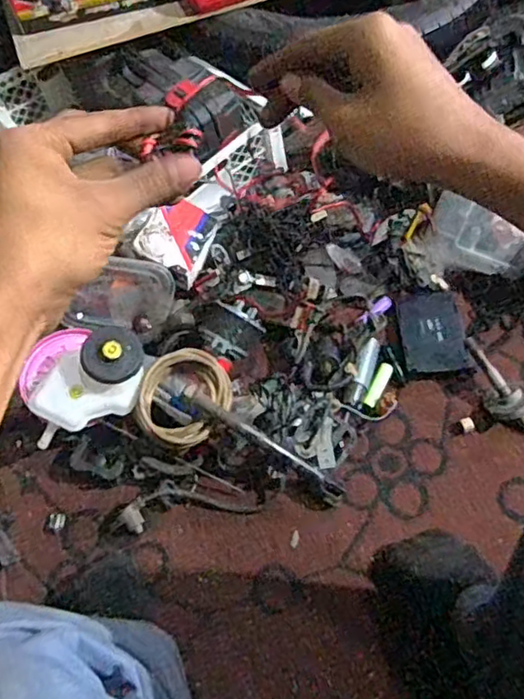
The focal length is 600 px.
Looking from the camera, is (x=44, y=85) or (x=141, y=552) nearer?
(x=141, y=552)

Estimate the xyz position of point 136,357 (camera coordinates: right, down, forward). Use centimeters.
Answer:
(-15.6, 0.8, 76.6)

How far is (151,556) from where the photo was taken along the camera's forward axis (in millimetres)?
777

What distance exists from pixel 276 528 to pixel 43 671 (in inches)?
19.96

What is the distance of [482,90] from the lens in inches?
36.04

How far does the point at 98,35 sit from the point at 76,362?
52.6cm

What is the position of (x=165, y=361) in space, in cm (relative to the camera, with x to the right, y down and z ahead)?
(-12.2, 1.4, 78.6)

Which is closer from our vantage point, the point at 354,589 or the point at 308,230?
the point at 354,589

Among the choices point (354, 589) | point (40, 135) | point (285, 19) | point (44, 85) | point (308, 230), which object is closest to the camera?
point (40, 135)

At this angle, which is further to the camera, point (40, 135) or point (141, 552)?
point (141, 552)

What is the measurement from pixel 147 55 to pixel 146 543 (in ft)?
2.40

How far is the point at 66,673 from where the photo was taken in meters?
0.30

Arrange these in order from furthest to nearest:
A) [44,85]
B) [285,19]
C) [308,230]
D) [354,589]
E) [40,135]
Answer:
[44,85]
[285,19]
[308,230]
[354,589]
[40,135]

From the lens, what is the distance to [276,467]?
0.78 m

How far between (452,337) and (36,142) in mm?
686

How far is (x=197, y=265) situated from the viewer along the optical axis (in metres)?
0.82

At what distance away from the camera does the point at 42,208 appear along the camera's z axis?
0.934 ft

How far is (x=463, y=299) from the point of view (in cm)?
88.8

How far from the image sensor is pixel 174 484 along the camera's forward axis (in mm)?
793

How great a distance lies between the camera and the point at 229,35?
941 millimetres

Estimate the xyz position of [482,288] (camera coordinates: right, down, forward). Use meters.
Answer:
(0.329, -0.091, 0.884)

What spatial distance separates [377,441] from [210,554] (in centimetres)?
25.5

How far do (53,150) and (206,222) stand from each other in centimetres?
51.8
